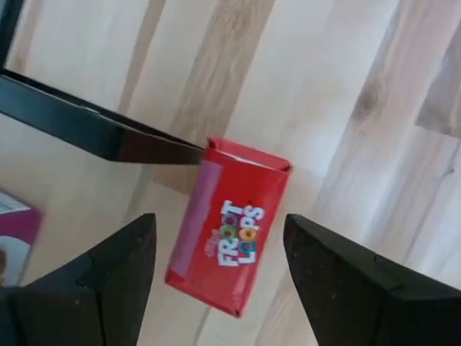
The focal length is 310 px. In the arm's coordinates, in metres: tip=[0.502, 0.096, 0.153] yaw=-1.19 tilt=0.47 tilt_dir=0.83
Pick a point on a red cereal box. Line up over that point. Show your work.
Red cereal box: pixel (230, 231)
Going straight down, the gripper lands at: (230, 220)
Gap right in the picture ≈ 0.000 m
Gap up in the picture ≈ -0.005 m
Picture right, in the arm's axes = (cos(yaw), sin(yaw)) = (cos(-1.19), sin(-1.19)) = (0.372, -0.928)
Picture up, in the arm's axes = (-sin(yaw), cos(yaw)) = (0.928, 0.372)
Move = gap right · picture right + gap up · picture up = 0.000 · (0.372, -0.928) + (-0.005) · (0.928, 0.372) = (-0.005, -0.002) m
Target = tip + move = (0.502, 0.096) + (-0.005, -0.002) = (0.497, 0.094) m
Length of the move = √((-0.005)² + (-0.002)²) = 0.005 m
Lined up already (within 0.02 m)? 0.005 < 0.02, so yes
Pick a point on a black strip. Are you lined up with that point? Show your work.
Black strip: pixel (26, 106)
Going straight down, the gripper lands at: (230, 220)
Gap right in the picture ≈ -0.062 m
Gap up in the picture ≈ 0.040 m
Picture right, in the arm's axes = (cos(yaw), sin(yaw)) = (cos(-1.19), sin(-1.19)) = (0.372, -0.928)
Picture up, in the arm's axes = (-sin(yaw), cos(yaw)) = (0.928, 0.372)
Move = gap right · picture right + gap up · picture up = -0.062 · (0.372, -0.928) + 0.040 · (0.928, 0.372) = (0.014, 0.072) m
Target = tip + move = (0.502, 0.096) + (0.014, 0.072) = (0.516, 0.168) m
Length of the move = √(0.014² + 0.072²) = 0.073 m
Lined up (within 0.02 m)? 0.073 ≥ 0.02, so no
